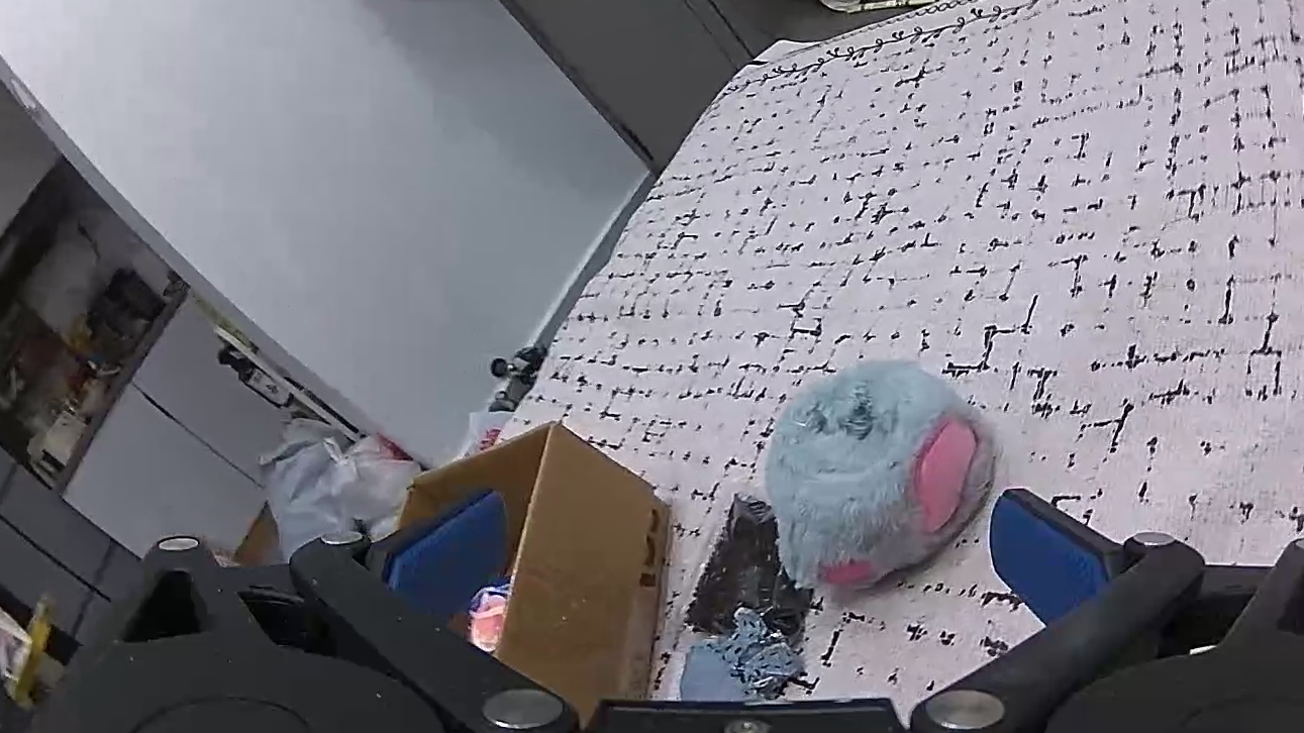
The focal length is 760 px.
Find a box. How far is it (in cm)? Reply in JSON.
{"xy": [586, 526], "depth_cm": 35.4}
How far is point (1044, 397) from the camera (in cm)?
30.4
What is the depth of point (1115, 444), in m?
0.260
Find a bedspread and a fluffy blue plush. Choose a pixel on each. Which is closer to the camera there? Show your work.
Bedspread: at (1187, 202), depth ≈ 31.2 cm
Fluffy blue plush: at (850, 439), depth ≈ 28.0 cm
Depths: 28.0 < 31.2
Closer: fluffy blue plush
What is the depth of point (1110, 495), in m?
0.246
